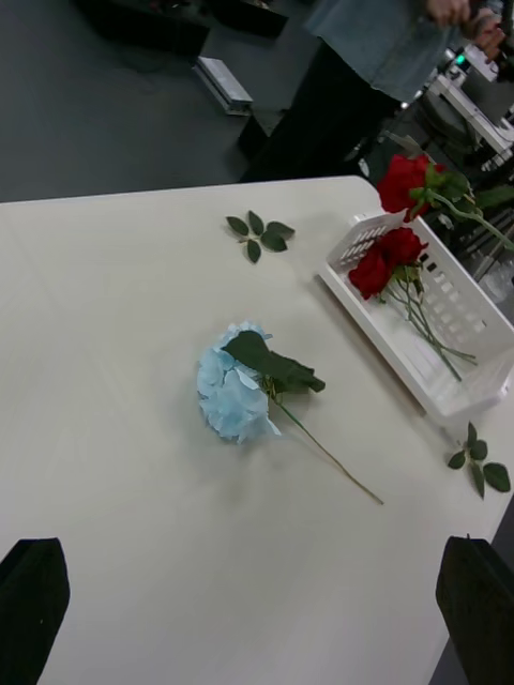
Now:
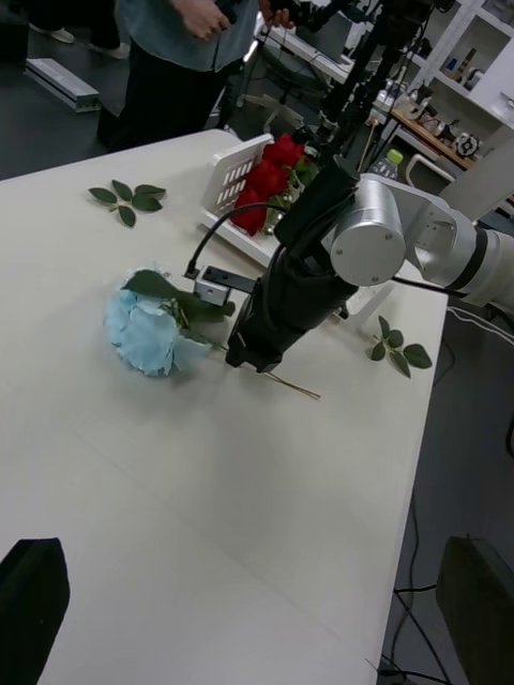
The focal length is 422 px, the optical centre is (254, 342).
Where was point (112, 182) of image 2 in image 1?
[249, 213]
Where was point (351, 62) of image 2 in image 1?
[511, 128]
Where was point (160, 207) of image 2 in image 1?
[285, 248]
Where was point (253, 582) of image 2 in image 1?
[268, 676]
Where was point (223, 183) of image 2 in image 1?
[353, 242]
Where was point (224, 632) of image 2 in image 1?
out of view
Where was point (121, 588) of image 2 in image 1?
[148, 637]
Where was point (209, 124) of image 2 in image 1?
[348, 157]
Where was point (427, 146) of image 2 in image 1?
out of view
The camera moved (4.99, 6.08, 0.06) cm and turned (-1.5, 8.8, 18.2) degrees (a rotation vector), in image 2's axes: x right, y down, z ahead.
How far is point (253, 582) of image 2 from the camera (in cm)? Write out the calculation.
In image 1: (268, 676)
Lens distortion: too large to triangulate
Depth ≈ 39.8 cm
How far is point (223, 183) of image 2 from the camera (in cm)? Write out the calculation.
In image 1: (353, 242)
Lens distortion: small
With the camera's turn undone = (353, 242) rotated by (1.5, -8.8, -18.2) degrees = (251, 217)
Parallax in y = 217 - 183 = 34 px
Pixels from centre = 217 - 342 = -125 px
Depth = (focal length · move down - pixels from centre · move ahead) / parallax = (422 · 6.08 - (-125) · 0.06) / 34 = (2565.76 - (-7.5)) / 34 = 2573.26 / 34 = 75.7 cm
